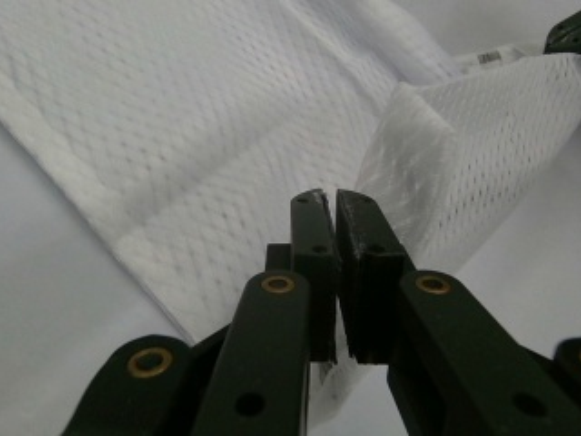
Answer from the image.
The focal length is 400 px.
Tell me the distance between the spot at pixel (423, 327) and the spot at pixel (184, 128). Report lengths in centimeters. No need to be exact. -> Around 13 centimeters.
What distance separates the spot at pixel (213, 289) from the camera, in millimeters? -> 143 millimeters, roughly.
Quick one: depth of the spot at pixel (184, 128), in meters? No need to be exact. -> I'd estimate 0.16 meters.
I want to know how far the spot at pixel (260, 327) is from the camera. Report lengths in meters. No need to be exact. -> 0.06 meters.
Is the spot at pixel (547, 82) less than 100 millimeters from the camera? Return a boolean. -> False
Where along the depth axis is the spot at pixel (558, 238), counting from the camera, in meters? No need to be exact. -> The camera is 0.25 meters from the spot at pixel (558, 238).
